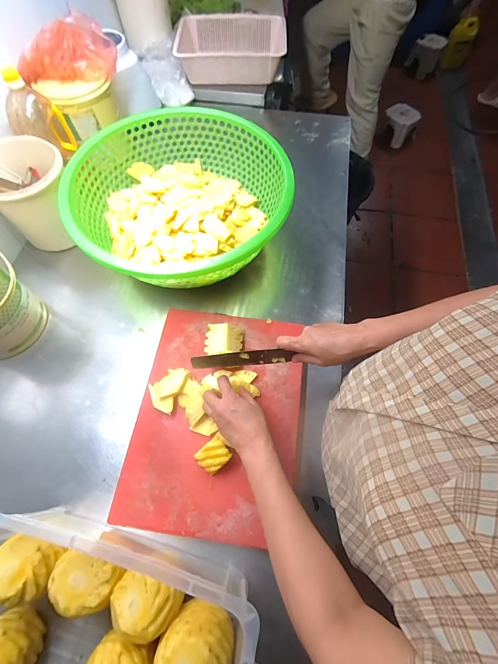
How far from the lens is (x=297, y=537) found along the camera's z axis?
0.340m

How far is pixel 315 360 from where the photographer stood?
471 mm

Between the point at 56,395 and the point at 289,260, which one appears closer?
the point at 56,395

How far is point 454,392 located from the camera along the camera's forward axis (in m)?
0.222

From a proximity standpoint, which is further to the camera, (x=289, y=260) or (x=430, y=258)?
(x=430, y=258)

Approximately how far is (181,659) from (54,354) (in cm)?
53.6

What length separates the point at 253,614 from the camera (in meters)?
0.332

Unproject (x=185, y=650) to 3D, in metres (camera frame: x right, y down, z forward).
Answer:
(-0.075, 0.372, 0.343)

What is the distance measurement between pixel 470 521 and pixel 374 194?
205.3cm

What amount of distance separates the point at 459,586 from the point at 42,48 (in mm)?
1043

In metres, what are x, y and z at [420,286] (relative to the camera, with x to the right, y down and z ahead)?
(0.965, -0.257, 1.655)

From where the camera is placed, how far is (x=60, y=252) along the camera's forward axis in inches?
27.98

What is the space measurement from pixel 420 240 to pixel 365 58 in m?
0.940

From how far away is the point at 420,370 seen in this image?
0.851ft

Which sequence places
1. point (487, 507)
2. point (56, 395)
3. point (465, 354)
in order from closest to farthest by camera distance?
point (487, 507), point (465, 354), point (56, 395)

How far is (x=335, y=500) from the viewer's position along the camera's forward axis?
0.379 m

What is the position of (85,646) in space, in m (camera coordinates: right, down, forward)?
(-0.241, 0.462, 0.432)

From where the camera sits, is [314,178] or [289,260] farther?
[314,178]

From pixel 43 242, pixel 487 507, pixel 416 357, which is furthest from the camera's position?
pixel 43 242

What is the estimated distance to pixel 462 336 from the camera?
23.7 cm

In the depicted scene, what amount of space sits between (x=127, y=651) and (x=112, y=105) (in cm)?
105.0

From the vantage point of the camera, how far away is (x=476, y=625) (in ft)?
0.496

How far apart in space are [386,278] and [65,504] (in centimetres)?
170.1
